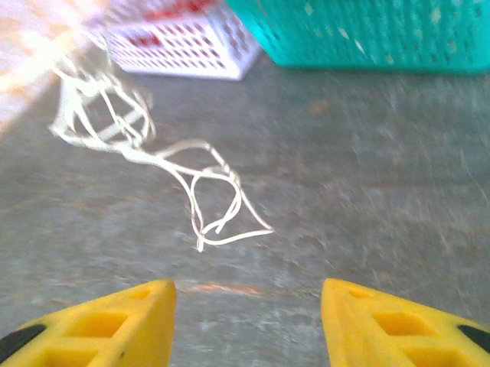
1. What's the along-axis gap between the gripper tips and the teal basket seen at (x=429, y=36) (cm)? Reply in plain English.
Only counting the approach direction, the teal basket seen at (x=429, y=36) is forward of the fingertip plane by 15.9 centimetres.
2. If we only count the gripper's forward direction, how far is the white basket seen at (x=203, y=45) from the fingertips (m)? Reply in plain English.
Depth-wise, along the approach, the white basket seen at (x=203, y=45) lies in front of the fingers by 0.271 metres.
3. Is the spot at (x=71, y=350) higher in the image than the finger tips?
No.
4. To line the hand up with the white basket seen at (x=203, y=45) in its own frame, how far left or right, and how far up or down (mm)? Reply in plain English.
The alignment correction needed for the white basket seen at (x=203, y=45) in the gripper's frame is 47 millimetres to the left and 64 millimetres up.
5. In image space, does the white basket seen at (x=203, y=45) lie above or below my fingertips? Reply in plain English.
The white basket seen at (x=203, y=45) appears above the fingertips in the photo.
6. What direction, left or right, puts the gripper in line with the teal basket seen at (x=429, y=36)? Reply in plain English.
To bring the tool in line with the teal basket seen at (x=429, y=36), nudge it right.
